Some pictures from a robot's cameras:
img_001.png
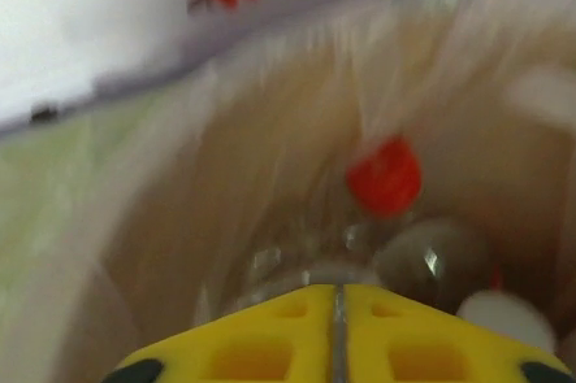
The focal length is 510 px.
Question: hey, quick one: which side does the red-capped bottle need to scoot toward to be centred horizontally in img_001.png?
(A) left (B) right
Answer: (A)

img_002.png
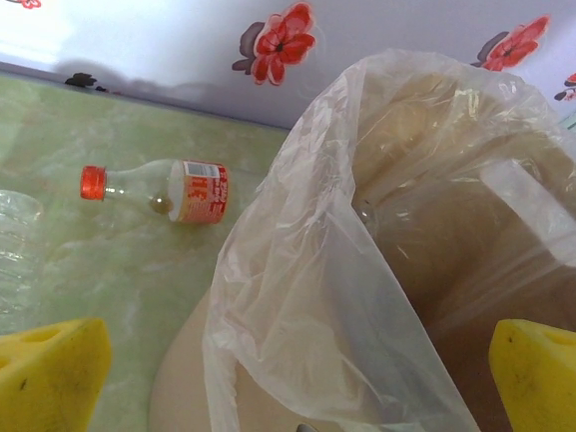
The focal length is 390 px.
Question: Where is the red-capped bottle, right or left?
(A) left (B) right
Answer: (A)

